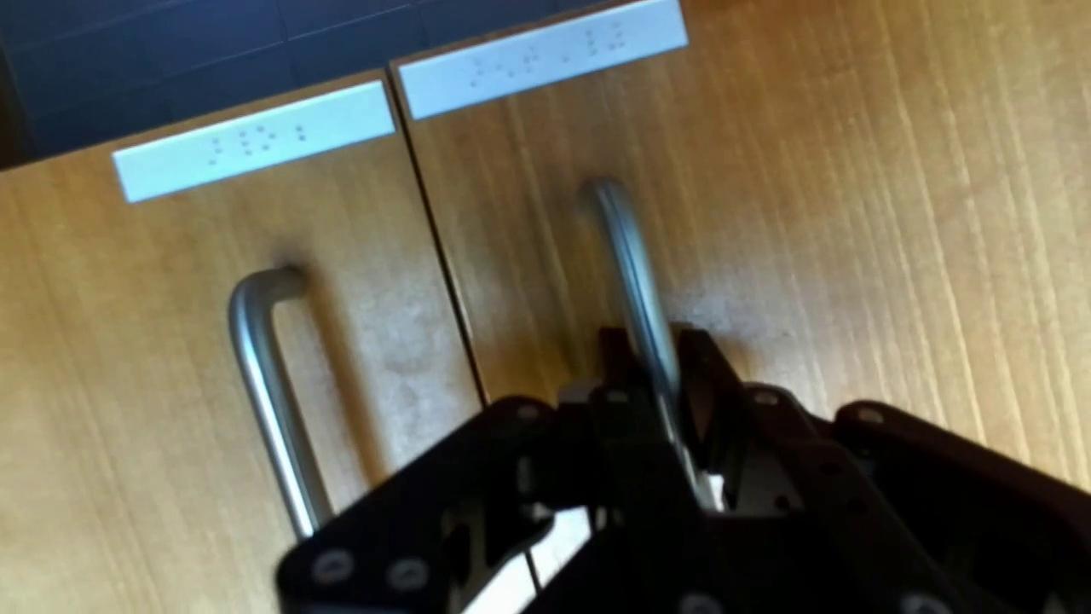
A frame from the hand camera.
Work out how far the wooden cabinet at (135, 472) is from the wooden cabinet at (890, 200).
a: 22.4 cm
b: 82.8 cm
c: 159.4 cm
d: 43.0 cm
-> a
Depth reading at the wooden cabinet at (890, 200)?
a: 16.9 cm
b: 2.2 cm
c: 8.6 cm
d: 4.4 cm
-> a
